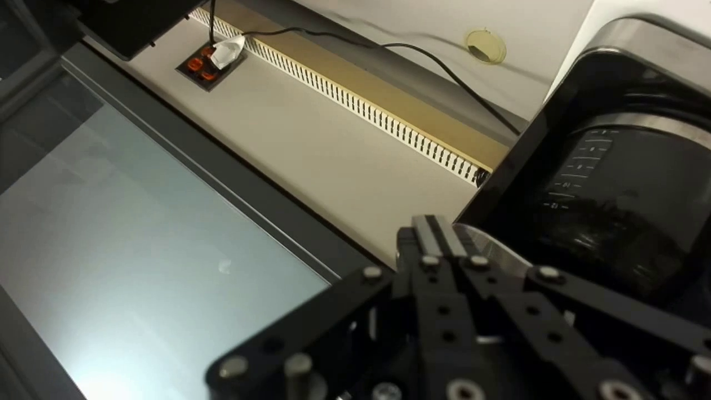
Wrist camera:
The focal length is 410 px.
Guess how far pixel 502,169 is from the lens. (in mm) Approx. 333 millimeters
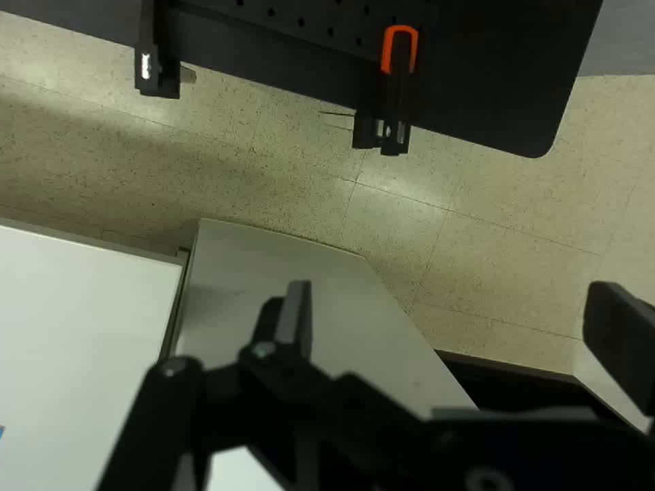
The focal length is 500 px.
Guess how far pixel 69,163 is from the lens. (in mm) Approx. 1308 millimeters
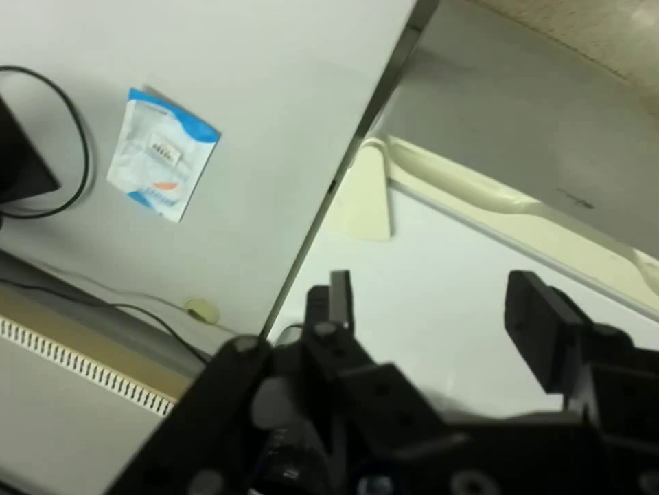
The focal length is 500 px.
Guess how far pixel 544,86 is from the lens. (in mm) Approx. 846 millimeters
